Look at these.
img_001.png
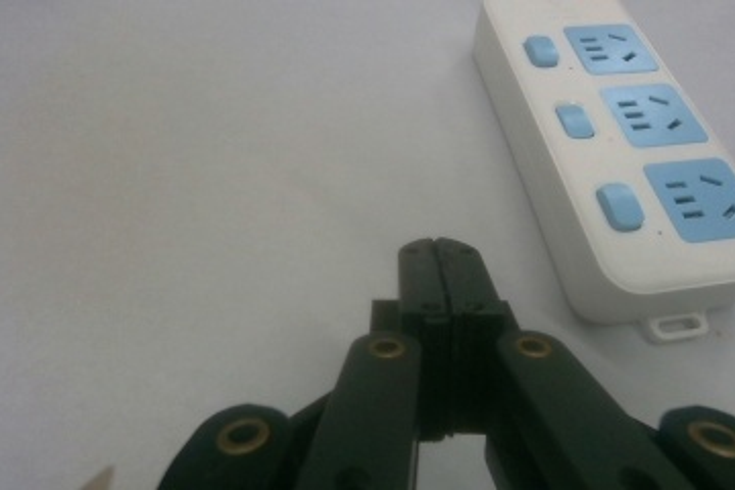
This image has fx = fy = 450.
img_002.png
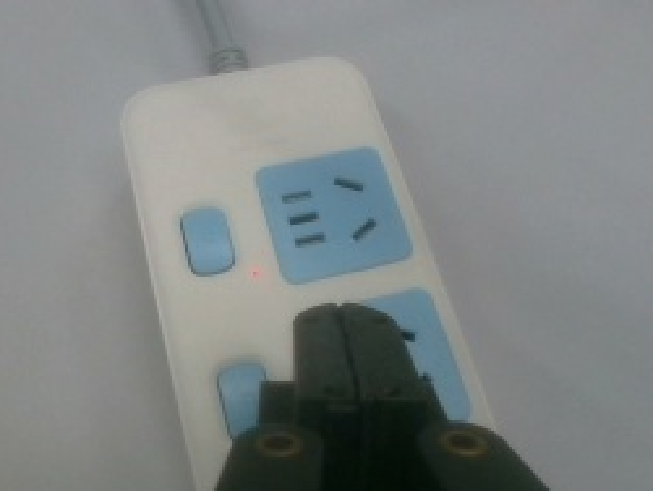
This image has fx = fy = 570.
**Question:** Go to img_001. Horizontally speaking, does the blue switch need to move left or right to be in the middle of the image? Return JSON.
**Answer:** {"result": "left"}

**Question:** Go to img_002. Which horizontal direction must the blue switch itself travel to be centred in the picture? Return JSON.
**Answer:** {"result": "right"}

